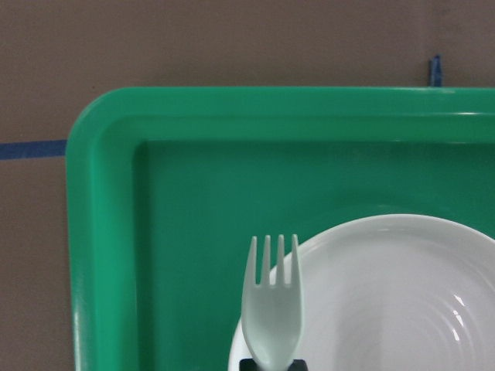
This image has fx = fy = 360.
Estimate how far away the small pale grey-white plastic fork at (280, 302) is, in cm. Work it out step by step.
Actual span: about 2.4 cm
Opposite edges: (242, 302), (302, 302)
Span in pixels = 302 - 242 = 60 px
Distance from the camera = focal length * actual span / span in pixels = 360 * 2.4 / 60 = 14.4 cm
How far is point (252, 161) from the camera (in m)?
0.209
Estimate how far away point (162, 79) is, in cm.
21.0
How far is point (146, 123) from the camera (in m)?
0.185
